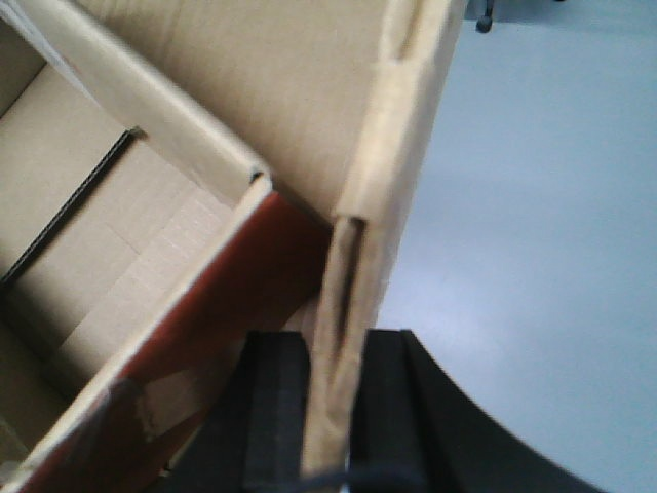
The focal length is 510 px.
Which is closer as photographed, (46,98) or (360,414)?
(360,414)

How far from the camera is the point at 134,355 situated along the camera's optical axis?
0.111 meters

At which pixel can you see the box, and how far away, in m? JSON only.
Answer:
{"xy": [380, 196], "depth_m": 0.084}

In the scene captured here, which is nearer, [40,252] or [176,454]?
[176,454]

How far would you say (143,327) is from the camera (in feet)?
0.362

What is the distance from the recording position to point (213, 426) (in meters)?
0.079

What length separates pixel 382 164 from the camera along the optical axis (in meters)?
0.085

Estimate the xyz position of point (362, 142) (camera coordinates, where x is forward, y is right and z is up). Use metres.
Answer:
(0.087, 0.006, 0.016)

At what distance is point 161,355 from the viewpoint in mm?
115

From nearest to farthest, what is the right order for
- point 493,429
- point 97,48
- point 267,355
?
point 493,429 < point 267,355 < point 97,48

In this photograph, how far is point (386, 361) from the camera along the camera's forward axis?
0.304 feet

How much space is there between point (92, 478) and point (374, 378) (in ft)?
0.304

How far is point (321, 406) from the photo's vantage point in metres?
0.078

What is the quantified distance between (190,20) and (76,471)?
0.235 m

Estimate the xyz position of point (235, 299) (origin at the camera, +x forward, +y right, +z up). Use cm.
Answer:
(12.8, -2.4, -1.7)

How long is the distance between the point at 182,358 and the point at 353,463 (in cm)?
6.2

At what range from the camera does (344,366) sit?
80 mm

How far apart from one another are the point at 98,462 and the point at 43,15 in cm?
14.4
